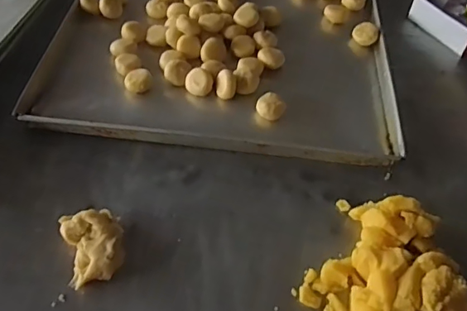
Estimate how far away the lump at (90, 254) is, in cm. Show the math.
Opposite edges: (82, 210), (82, 287)
True size ~ 8.5 cm
Size in the image = 287 - 210 = 77 px
Focal length ~ 490 px
Distance from the camera = focal length * true size / size in the image = 490 * 8.5 / 77 = 54.1 cm
